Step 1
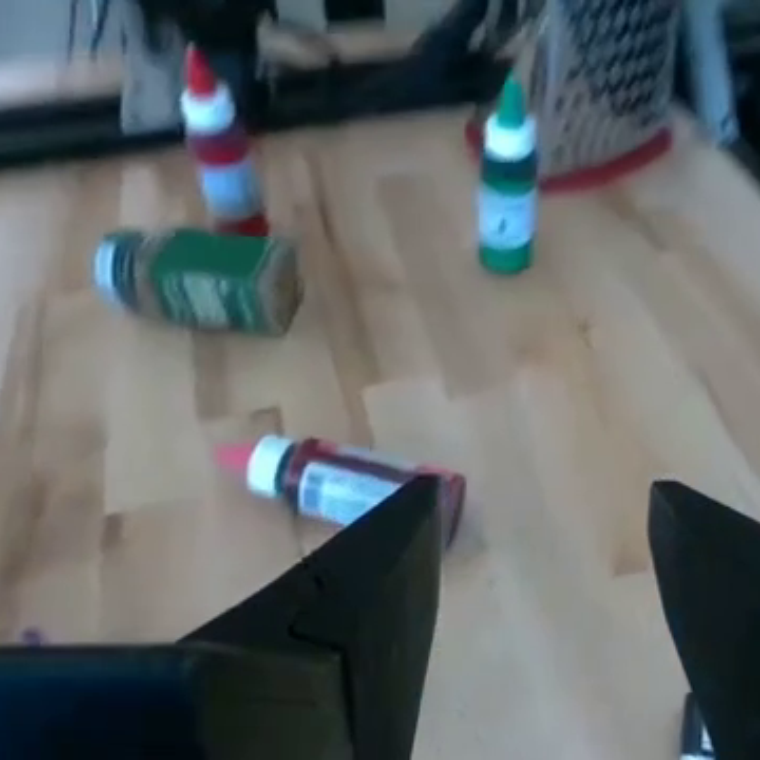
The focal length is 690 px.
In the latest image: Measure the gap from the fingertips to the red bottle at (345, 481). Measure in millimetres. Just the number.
221

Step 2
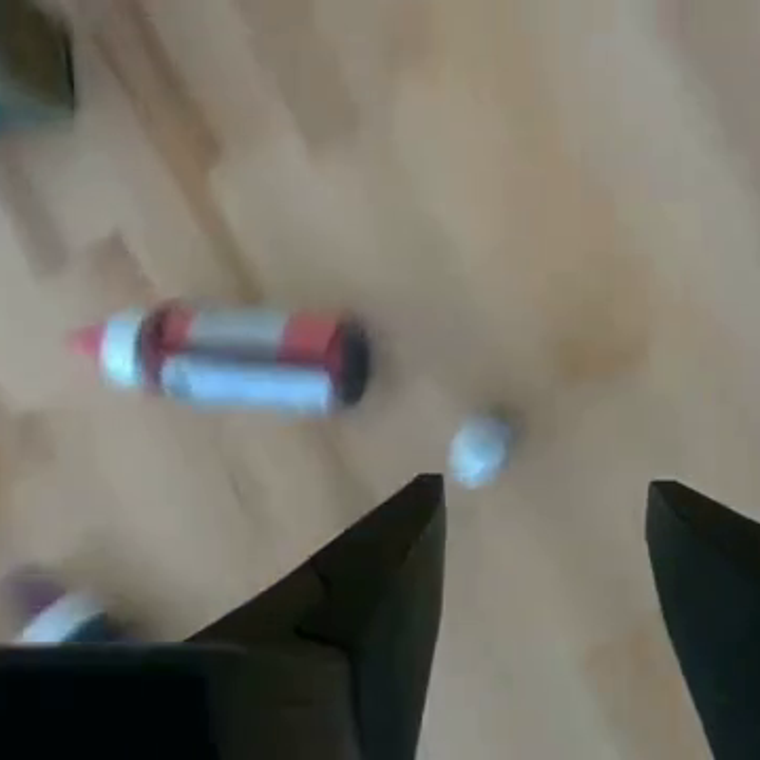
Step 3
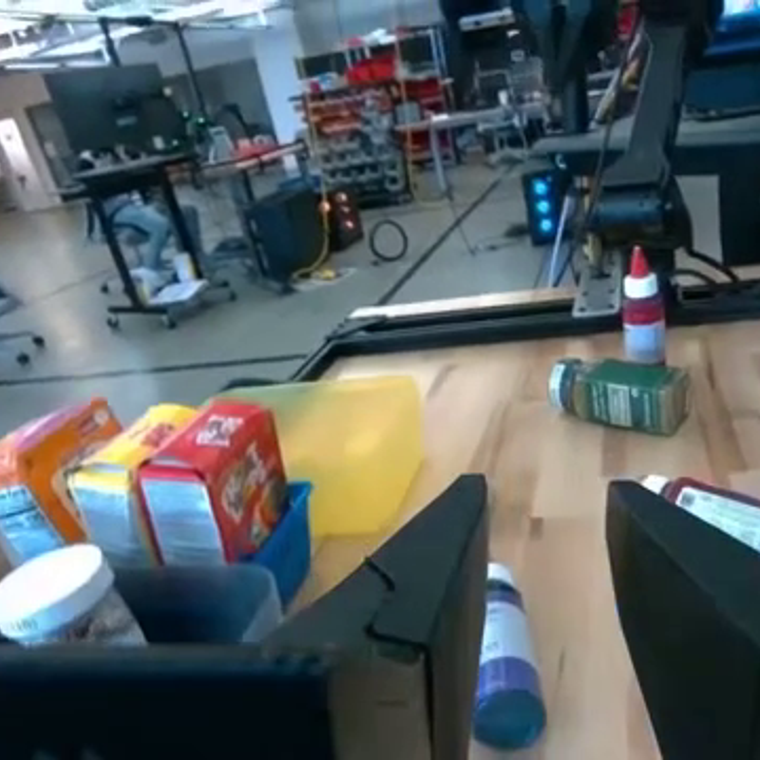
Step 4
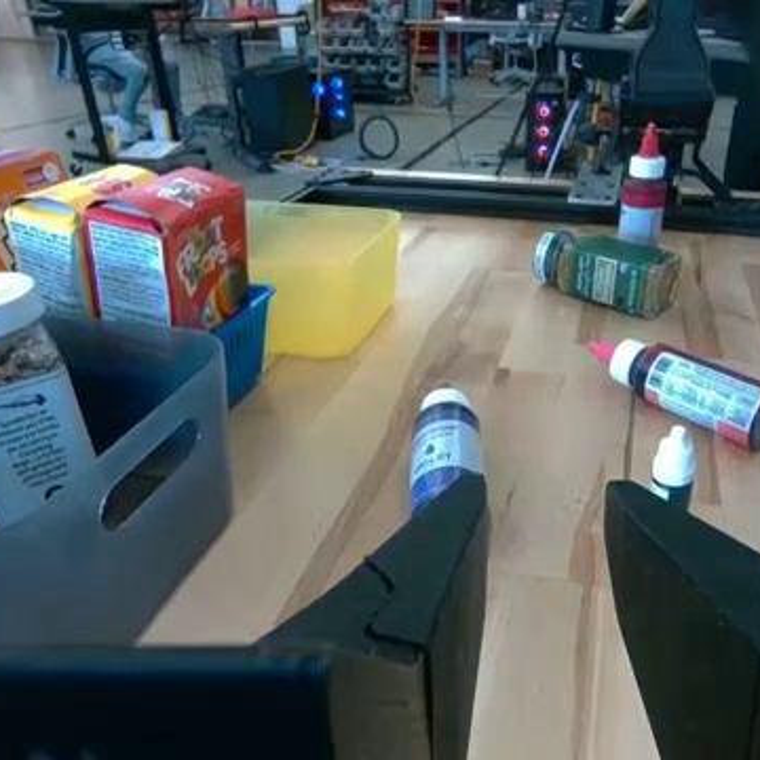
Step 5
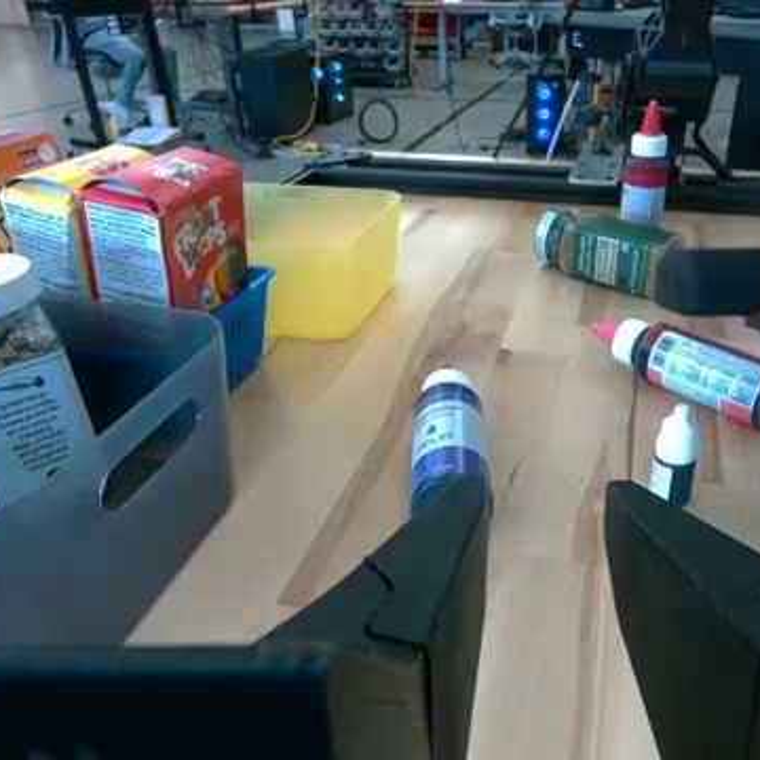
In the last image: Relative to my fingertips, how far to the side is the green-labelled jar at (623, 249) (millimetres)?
right: 91

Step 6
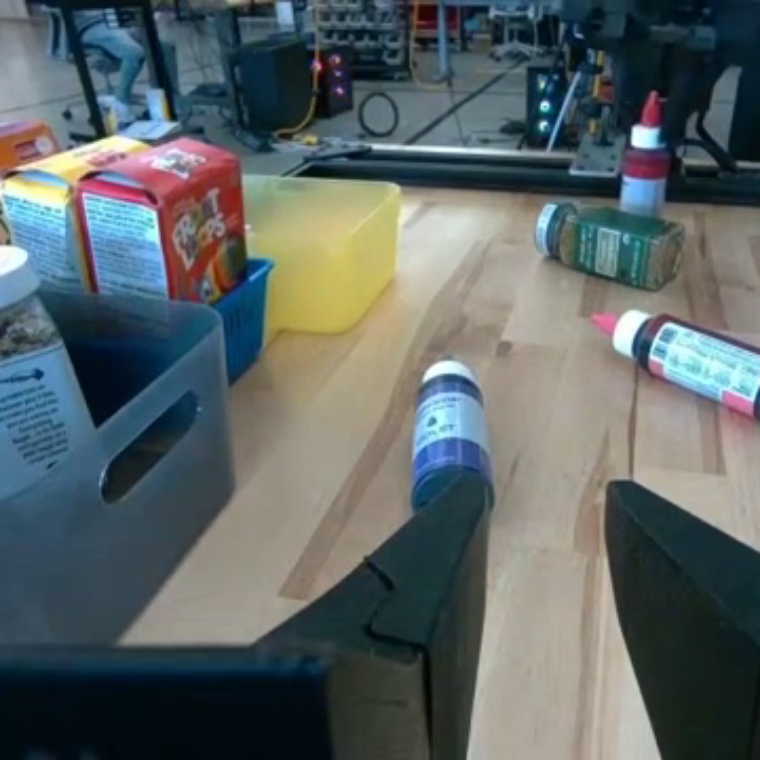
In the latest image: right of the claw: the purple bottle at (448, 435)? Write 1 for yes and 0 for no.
0

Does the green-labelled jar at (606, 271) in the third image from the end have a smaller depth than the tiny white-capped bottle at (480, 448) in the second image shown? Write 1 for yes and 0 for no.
0

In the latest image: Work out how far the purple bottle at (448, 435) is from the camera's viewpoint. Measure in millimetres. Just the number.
295

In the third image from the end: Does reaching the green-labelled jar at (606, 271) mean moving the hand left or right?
right

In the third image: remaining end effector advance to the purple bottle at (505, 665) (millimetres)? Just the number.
169

